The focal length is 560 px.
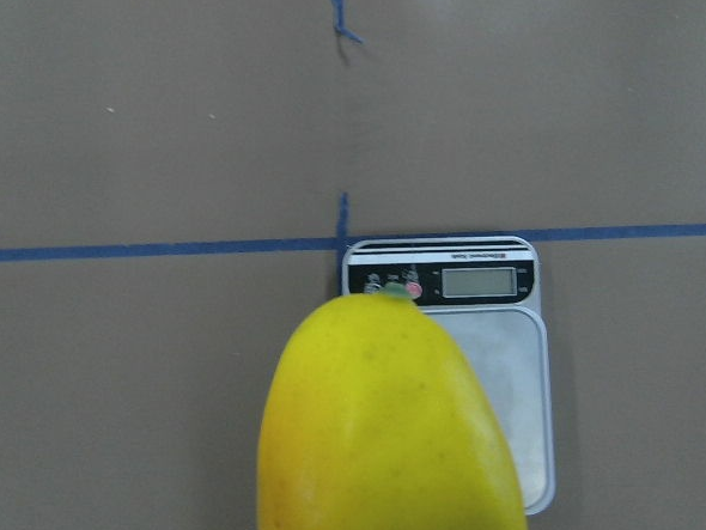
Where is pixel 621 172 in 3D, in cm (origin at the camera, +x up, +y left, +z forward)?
(7.5, -21.8, 45.5)

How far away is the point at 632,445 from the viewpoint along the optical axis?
442mm

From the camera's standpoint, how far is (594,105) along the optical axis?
45.7 centimetres

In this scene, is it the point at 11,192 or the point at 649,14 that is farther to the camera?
the point at 649,14

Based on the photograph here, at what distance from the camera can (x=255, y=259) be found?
432 millimetres

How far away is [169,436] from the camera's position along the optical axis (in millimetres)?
421

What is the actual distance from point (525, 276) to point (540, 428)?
0.112 metres

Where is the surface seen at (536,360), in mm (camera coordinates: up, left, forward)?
(-70, -134, 408)

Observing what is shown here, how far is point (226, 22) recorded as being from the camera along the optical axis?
443mm

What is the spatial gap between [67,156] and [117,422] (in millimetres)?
210

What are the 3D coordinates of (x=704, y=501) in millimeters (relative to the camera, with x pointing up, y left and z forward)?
(-187, -277, 443)

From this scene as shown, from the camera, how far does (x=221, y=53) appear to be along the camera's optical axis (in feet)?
1.447

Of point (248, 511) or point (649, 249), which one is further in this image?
point (649, 249)

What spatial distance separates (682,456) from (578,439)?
8.6cm

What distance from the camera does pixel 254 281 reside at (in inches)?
16.98

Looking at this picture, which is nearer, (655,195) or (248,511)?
(248,511)

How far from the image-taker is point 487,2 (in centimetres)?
45.8

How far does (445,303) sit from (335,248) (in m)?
0.095

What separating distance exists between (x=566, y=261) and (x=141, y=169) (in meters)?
0.344

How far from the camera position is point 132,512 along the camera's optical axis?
1.363 feet

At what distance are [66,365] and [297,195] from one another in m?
0.220
